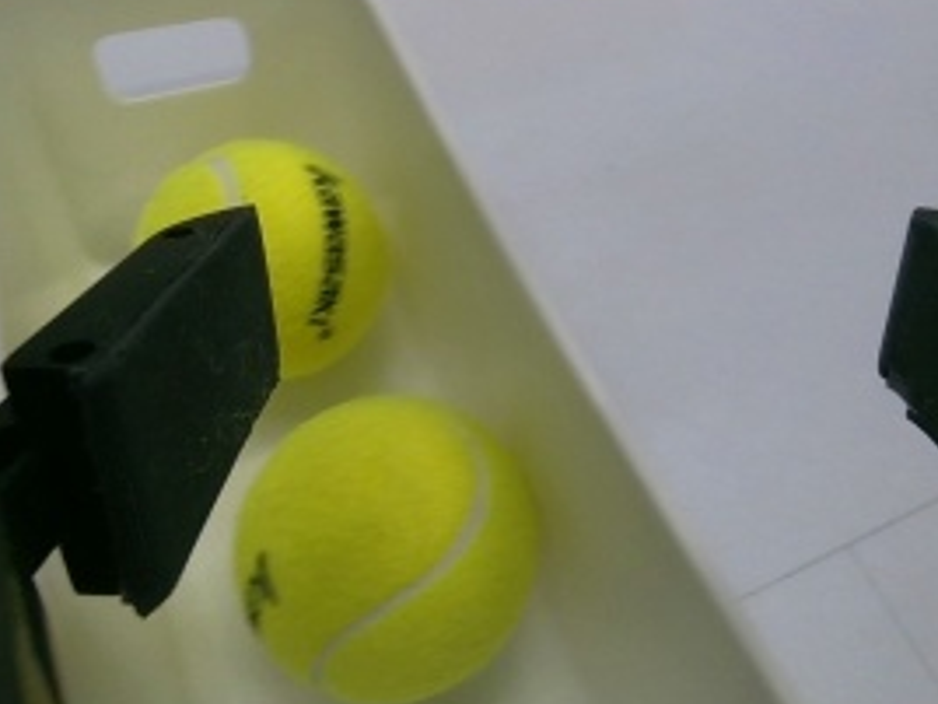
Operator: how wide the yellow-green tennis ball at (x=386, y=541) is in meters? Just the number.
Robot: 0.062
Operator: Please estimate how far the yellow-green tennis ball at (x=386, y=541) lies from the white plastic bin at (x=8, y=57). (in meters) Just the number.
Robot: 0.162
Operator: Depth to the yellow-green tennis ball at (x=386, y=541), please. (in meters) Just the number.
Robot: 0.148
